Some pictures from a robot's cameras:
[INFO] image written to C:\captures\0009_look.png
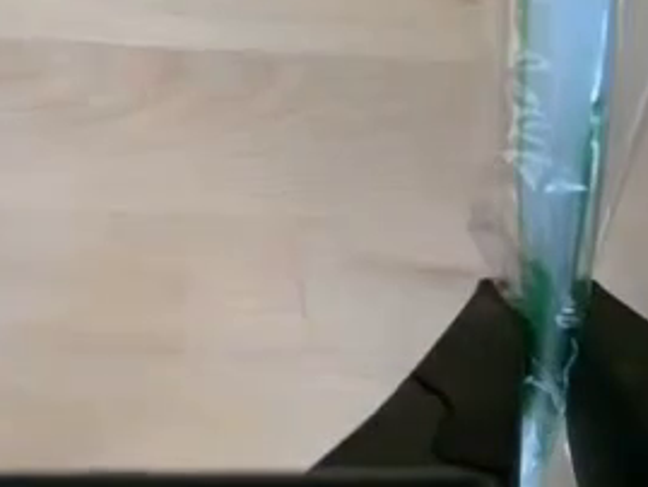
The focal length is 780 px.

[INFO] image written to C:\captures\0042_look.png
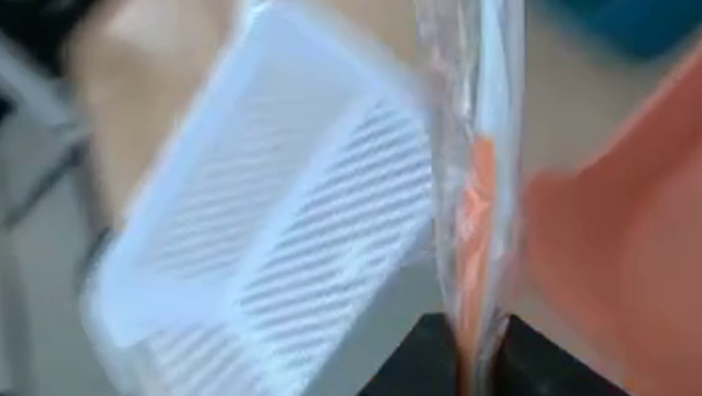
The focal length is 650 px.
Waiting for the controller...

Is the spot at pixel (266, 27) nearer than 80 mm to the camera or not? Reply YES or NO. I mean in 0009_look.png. NO.
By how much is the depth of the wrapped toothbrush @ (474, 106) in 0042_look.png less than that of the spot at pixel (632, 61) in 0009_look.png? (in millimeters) 59 mm.
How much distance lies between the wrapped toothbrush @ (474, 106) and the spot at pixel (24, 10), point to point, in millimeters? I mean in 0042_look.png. ~601 mm.
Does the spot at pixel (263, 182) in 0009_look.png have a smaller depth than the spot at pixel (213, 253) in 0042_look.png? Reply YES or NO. YES.
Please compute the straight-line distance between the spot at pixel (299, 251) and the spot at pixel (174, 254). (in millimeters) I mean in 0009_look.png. ~34 mm.
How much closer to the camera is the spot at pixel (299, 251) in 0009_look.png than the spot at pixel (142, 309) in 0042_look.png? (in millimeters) 149 mm.
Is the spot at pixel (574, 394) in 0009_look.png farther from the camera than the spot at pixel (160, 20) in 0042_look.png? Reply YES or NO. NO.
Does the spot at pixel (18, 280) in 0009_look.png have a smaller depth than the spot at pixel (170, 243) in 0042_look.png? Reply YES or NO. YES.
